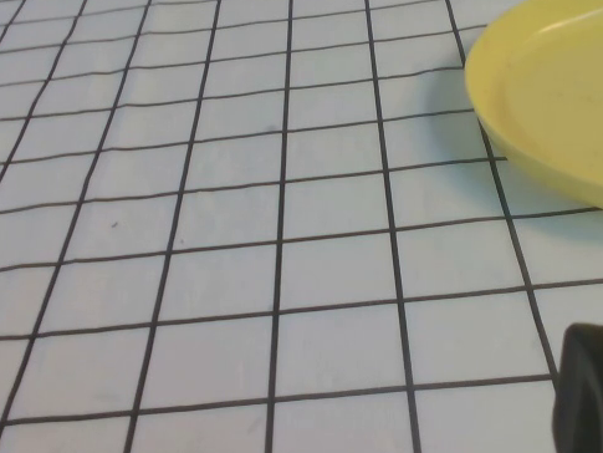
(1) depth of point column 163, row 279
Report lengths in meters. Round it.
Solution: About 0.32m from the camera.
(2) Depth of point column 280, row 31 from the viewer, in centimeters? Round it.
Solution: 46cm from the camera.
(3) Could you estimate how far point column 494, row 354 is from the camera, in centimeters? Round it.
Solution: Maybe 26cm.
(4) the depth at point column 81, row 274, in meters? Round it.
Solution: Depth: 0.33m.
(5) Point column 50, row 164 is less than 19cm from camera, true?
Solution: no
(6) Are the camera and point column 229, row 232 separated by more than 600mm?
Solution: no
